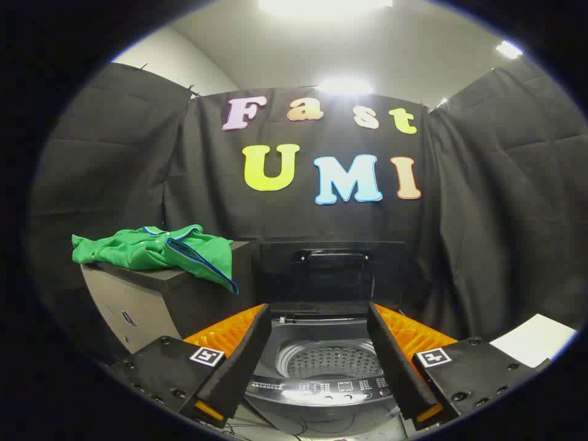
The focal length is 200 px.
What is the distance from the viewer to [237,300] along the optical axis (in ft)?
1.275

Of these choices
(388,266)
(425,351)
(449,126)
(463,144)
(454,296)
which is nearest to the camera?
(425,351)

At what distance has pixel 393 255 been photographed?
17.39 inches

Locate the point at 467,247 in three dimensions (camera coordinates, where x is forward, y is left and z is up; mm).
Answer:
(673, -800, -140)

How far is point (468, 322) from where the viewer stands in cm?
52.6

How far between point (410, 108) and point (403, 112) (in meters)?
0.112

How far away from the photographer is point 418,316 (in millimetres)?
918

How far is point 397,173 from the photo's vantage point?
988 millimetres

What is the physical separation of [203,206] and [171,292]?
912 millimetres

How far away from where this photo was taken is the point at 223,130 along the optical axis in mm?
1090

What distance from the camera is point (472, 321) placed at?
1.678 feet

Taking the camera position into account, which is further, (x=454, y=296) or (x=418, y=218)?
(x=418, y=218)

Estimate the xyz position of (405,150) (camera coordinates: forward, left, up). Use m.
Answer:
(1.003, -0.649, 0.494)

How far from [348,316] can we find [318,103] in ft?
4.429

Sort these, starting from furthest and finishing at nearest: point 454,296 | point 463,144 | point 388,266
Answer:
point 463,144, point 454,296, point 388,266

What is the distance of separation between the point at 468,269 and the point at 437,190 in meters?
0.532

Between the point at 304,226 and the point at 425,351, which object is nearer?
the point at 425,351

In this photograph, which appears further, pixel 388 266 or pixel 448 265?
pixel 448 265

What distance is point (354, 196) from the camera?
3.278ft

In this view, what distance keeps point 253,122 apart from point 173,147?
1.746ft

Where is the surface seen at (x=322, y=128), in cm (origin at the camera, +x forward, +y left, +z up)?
(108.0, -14.9, 63.7)

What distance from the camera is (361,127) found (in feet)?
3.457

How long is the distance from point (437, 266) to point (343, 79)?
8.723ft
